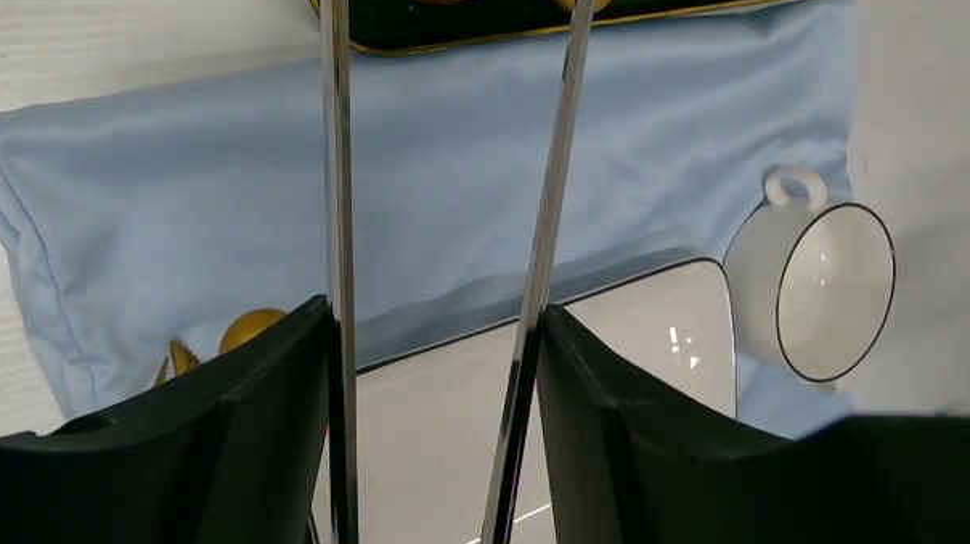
Prompt: Which of right or left would make the claim 'the cup isn't on the gripper's ___' the truth, judging by the camera view?
Response: left

Prompt: If the robot kept only the left half of the image, would the cup still be visible?
Response: no

